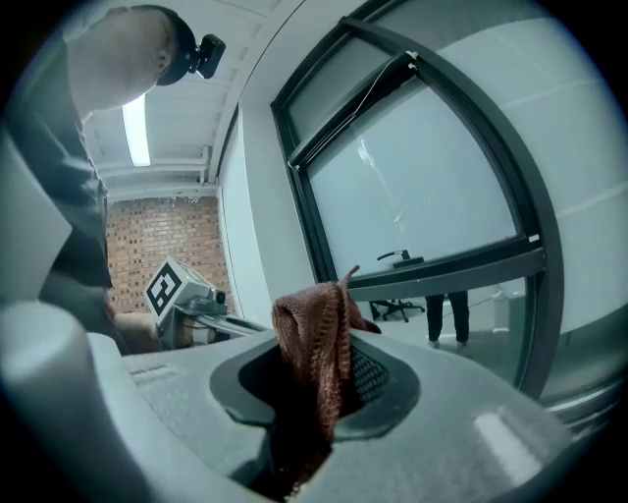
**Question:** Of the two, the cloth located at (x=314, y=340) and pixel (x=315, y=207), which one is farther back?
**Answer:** pixel (x=315, y=207)

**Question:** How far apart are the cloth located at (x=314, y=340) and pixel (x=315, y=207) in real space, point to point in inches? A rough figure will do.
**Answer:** around 34 inches

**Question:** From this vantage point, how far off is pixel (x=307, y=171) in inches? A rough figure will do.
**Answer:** around 37 inches

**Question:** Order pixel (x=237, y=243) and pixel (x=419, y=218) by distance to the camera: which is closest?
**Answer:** pixel (x=419, y=218)

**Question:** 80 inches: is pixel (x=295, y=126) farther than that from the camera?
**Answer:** no

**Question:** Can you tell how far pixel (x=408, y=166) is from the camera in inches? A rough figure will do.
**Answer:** around 19 inches

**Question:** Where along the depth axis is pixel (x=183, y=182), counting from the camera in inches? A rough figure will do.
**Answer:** around 65 inches

